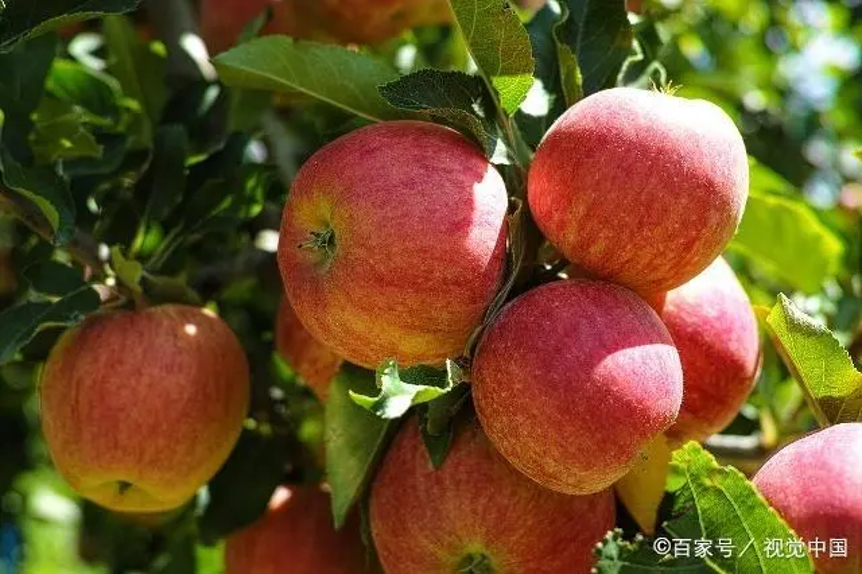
I'd like to know the width of the apple at 393,243. Measure in millimetres. Just the number.
74
Given the apple at 393,243 and the green leaf at 311,73, return the one farther from the camera.
green leaf
